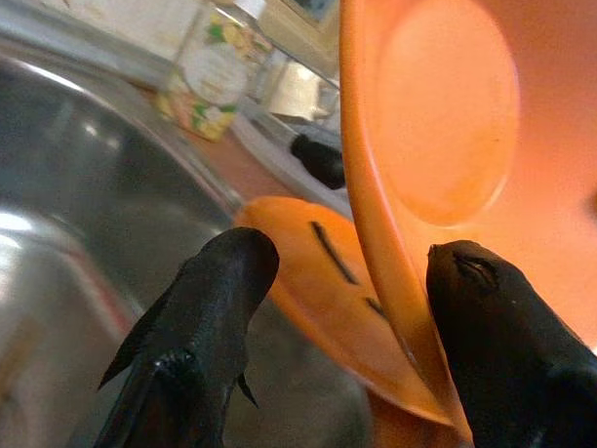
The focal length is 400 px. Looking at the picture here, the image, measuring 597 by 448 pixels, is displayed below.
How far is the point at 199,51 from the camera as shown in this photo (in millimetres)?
376

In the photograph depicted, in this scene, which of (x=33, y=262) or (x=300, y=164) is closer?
(x=33, y=262)

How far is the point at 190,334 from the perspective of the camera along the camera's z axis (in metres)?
0.062

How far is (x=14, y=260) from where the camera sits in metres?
0.347

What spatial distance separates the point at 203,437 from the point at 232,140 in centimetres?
43.9

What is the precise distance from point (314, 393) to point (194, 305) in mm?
198

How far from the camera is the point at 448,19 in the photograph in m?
0.140

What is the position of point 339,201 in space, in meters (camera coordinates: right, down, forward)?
(0.048, -0.026, 0.463)

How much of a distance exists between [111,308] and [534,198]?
0.346 metres

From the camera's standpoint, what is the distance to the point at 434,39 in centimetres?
13.8

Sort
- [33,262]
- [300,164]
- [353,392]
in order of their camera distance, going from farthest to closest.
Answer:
[300,164]
[33,262]
[353,392]

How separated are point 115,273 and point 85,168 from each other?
0.327 feet

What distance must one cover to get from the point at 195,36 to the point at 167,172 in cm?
13.9

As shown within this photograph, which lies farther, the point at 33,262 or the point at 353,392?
the point at 33,262

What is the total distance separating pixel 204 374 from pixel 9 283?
1.166ft

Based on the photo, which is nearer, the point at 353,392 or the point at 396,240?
the point at 396,240

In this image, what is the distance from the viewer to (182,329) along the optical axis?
0.063 meters

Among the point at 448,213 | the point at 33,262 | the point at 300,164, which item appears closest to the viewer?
the point at 448,213

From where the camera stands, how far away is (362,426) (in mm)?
215

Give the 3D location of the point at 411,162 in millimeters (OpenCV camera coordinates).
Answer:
(40, -22, 139)

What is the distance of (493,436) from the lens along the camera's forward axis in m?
0.068

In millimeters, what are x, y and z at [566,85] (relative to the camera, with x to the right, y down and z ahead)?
(111, -57, 160)

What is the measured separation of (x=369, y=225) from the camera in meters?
0.087
